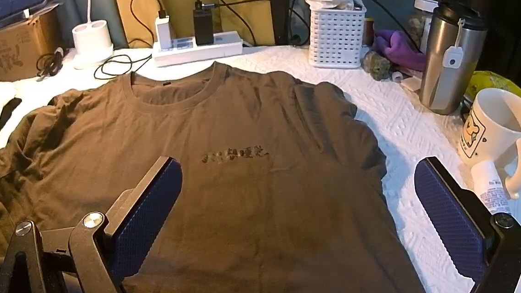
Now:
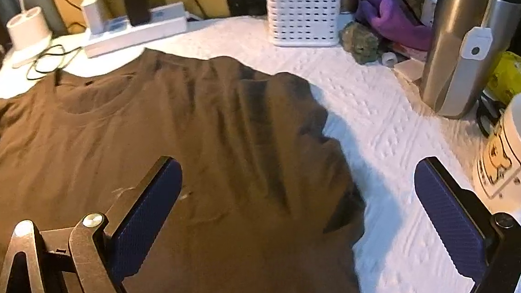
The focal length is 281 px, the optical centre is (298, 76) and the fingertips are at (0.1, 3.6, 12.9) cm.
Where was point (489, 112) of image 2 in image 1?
[468, 108]
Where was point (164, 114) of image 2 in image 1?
[239, 107]
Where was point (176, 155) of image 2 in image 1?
[253, 134]
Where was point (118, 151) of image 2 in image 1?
[205, 130]
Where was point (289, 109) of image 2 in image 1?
[332, 102]
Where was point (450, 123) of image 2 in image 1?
[441, 117]
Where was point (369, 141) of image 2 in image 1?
[385, 126]
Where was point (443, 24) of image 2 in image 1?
[433, 48]
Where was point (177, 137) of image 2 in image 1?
[252, 122]
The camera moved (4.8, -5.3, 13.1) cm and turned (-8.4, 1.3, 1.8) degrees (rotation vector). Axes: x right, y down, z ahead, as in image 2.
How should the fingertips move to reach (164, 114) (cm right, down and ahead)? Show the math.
Match in image 1: (239, 107)
Lens distortion: too large to triangulate
Depth ≈ 27.6 cm
Right of the camera ≈ -14.4 cm
Down from the camera ≈ 4.1 cm
Offset = (right, down, depth) − fingertips = (-14.4, 4.1, 27.6) − (0.1, 3.6, 12.9) = (-14.5, 0.5, 14.7) cm
Between the fingers? no
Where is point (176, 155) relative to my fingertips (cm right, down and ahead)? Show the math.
Match in image 1: (253, 134)
Lens distortion: too large to triangulate
Depth ≈ 23.5 cm
Right of the camera ≈ -11.2 cm
Down from the camera ≈ 7.3 cm
Offset = (right, down, depth) − fingertips = (-11.2, 7.3, 23.5) − (0.1, 3.6, 12.9) = (-11.3, 3.7, 10.6) cm
Between the fingers? no
